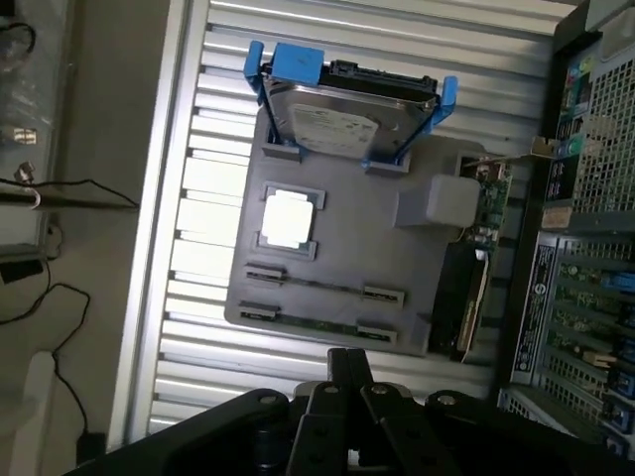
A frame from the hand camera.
The square processor chip at (288, 218) or point (48, 175): which one is nearer the camera? square processor chip at (288, 218)
please estimate depth for point (515, 112)
Use cm. Number only. 37.2
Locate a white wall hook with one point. not in this picture
Tell me the distance from the viewpoint to point (76, 416). Use cm. Number only. 124.3
Any ram in view? yes
Locate the grey holder tray and estimate the distance from the camera (cm). (417, 288), 36.6 cm
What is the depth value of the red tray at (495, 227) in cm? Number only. not found
